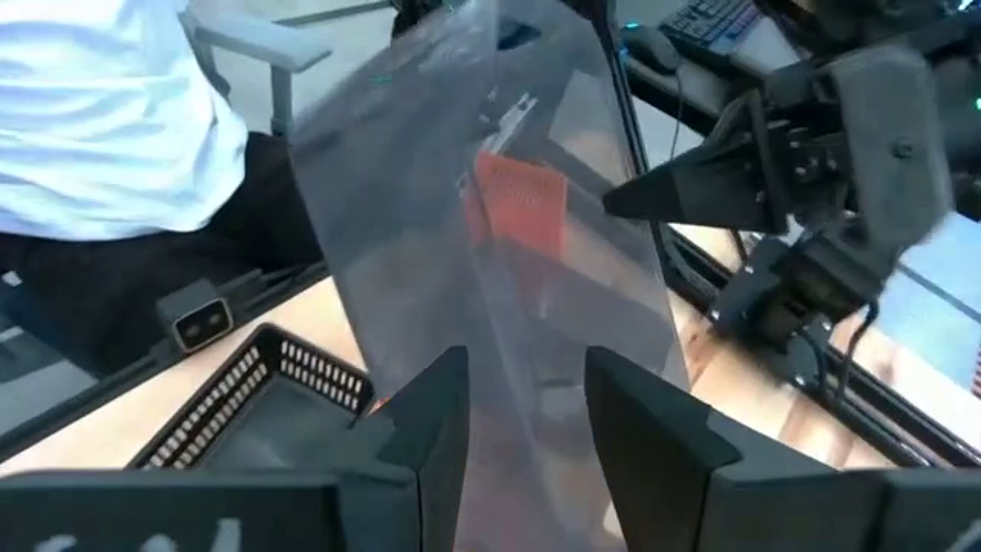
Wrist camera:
The black basket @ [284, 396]: offset from the fingertips, in the hand frame? -> Left 18.1 cm; down 18.2 cm; forward 25.8 cm.
